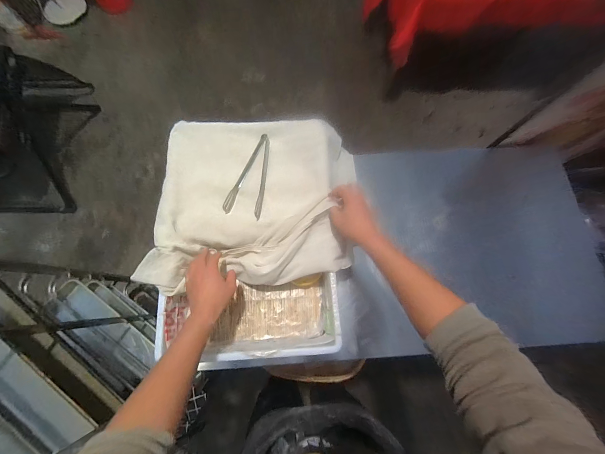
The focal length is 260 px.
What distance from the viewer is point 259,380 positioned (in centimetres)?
143.7

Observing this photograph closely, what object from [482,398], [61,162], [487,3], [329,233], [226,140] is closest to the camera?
[482,398]

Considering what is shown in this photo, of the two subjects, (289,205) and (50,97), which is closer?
(289,205)

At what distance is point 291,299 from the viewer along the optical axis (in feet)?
2.36

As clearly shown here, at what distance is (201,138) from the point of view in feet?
2.27

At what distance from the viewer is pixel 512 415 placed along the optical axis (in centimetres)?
28.6

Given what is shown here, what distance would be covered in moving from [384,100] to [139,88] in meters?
1.73

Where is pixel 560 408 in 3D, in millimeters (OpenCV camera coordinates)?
(271, 191, 275)

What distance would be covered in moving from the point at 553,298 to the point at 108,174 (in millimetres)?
2456

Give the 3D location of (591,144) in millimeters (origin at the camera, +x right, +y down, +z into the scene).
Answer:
(841, -241, 761)

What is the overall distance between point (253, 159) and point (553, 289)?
108.8 centimetres

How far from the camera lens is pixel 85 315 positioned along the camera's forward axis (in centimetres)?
91.6

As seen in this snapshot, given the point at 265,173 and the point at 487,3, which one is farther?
the point at 487,3

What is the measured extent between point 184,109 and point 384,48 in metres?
1.44

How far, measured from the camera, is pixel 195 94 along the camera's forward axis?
1795 millimetres

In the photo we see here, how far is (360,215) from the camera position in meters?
0.55

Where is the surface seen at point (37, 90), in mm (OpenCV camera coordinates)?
(-1520, -783, 1502)

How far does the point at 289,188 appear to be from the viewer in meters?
0.69

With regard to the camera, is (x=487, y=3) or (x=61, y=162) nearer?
(x=487, y=3)

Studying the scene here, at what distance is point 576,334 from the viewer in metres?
0.86

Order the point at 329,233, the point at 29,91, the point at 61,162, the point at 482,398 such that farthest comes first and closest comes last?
the point at 61,162
the point at 29,91
the point at 329,233
the point at 482,398

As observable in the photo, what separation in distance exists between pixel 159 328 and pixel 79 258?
56.46 inches

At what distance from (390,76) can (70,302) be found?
2.05 metres
